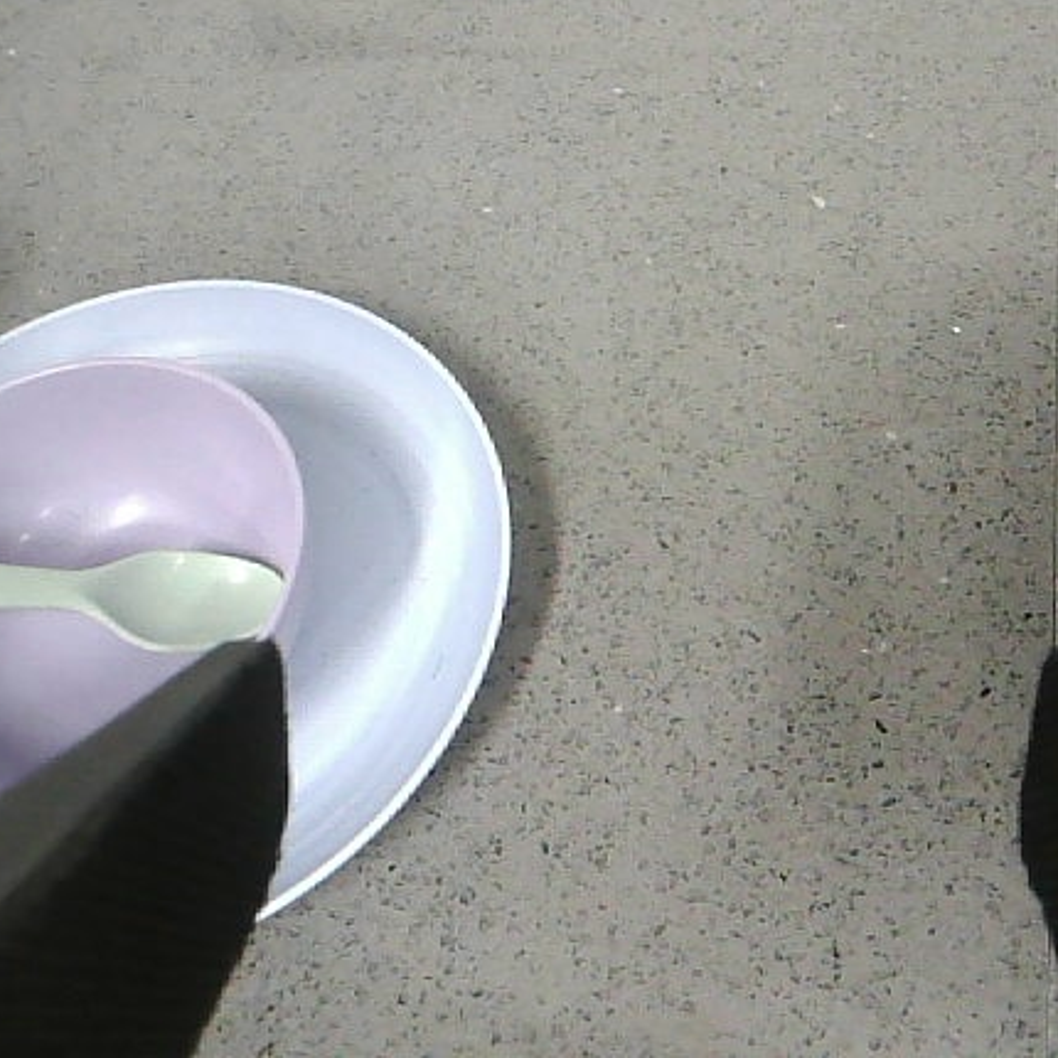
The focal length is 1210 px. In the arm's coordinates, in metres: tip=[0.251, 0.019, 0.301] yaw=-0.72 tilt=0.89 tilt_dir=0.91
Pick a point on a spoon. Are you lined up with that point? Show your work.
Spoon: at (173, 601)
Where the gripper would land if lowered vertically: (711, 980)
Error right in the image ≈ -0.159 m
Error up in the image ≈ 0.101 m
Image right, in the arm's axes = (cos(yaw), sin(yaw)) = (cos(-0.72), sin(-0.72)) = (0.752, -0.659)
Image up, in the arm's axes = (-sin(yaw), cos(yaw)) = (0.659, 0.752)
Move = error right × image right + error up × image up = -0.159 × (0.752, -0.659) + 0.101 × (0.659, 0.752) = (-0.053, 0.181) m
Target = tip + move = (0.251, 0.019) + (-0.053, 0.181) = (0.198, 0.200) m
Distance to move = √((-0.053)² + 0.181²) = 0.189 m
Lined up (within 0.02 m)? 0.189 ≥ 0.02, so no
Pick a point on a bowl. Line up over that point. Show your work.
Bowl: at (92, 461)
Where the gripper would land if lowered vertically: (711, 980)
Error right in the image ≈ -0.201 m
Error up in the image ≈ 0.153 m
Image right, in the arm's axes = (cos(yaw), sin(yaw)) = (cos(-0.72), sin(-0.72)) = (0.752, -0.659)
Image up, in the arm's axes = (-sin(yaw), cos(yaw)) = (0.659, 0.752)
Move = error right × image right + error up × image up = -0.201 × (0.752, -0.659) + 0.153 × (0.659, 0.752) = (-0.050, 0.248) m
Target = tip + move = (0.251, 0.019) + (-0.050, 0.248) = (0.201, 0.267) m
Distance to move = √((-0.050)² + 0.248²) = 0.253 m
Already lined up (within 0.02 m)? 0.253 ≥ 0.02, so no
